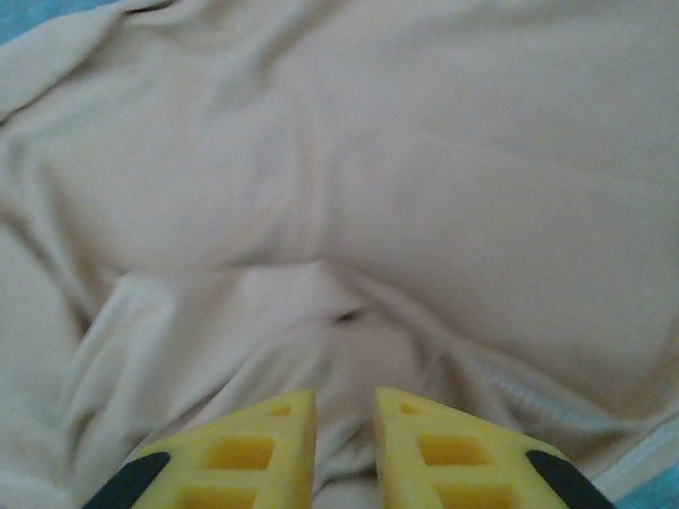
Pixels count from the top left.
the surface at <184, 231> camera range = 197 mm
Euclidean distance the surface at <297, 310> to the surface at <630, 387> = 112 mm
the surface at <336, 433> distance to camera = 132 mm
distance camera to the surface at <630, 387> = 129 mm
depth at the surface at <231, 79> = 180 mm
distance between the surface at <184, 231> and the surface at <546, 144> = 158 mm
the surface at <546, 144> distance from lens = 134 mm
